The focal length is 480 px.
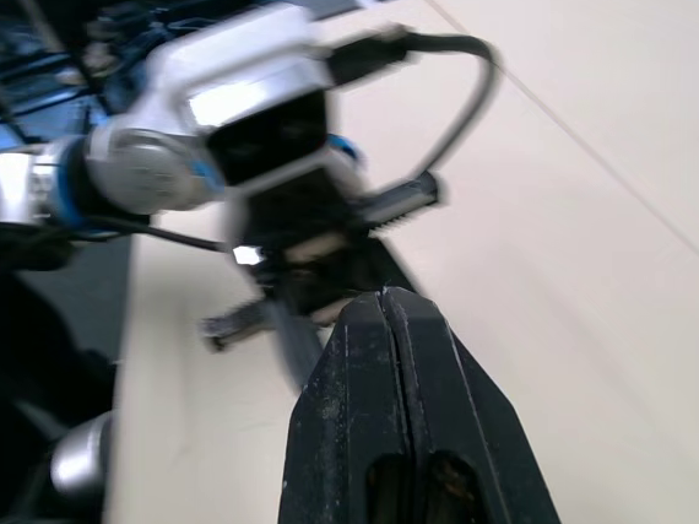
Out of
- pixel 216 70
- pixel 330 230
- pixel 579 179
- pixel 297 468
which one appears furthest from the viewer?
pixel 579 179

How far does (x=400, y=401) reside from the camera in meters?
0.065

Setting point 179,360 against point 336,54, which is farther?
point 179,360

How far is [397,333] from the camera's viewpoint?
75 mm

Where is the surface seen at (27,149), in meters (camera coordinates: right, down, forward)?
(-0.203, -0.071, 0.294)

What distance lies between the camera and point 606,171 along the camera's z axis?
366mm

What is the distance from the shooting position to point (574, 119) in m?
0.409

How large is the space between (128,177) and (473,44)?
195 millimetres

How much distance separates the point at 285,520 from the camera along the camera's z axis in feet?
0.187

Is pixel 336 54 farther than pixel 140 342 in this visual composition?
No

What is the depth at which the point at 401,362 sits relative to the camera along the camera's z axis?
70 mm

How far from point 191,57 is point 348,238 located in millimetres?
78

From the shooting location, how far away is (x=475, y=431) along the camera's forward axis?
0.061 metres

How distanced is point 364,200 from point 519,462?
125mm

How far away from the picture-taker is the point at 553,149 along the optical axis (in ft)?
1.279

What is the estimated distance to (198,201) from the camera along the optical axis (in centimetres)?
28.2

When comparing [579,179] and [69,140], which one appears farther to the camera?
[579,179]

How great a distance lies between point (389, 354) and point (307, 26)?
3.96 inches

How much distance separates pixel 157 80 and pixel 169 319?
0.231 metres

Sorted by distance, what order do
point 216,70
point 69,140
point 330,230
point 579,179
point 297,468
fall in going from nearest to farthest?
point 297,468 < point 216,70 < point 330,230 < point 69,140 < point 579,179

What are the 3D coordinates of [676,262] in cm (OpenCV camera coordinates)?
(20.9, 0.0, 30.6)

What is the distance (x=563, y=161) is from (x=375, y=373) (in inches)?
14.40

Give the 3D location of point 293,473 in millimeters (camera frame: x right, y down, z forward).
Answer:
(-7, 27, 61)
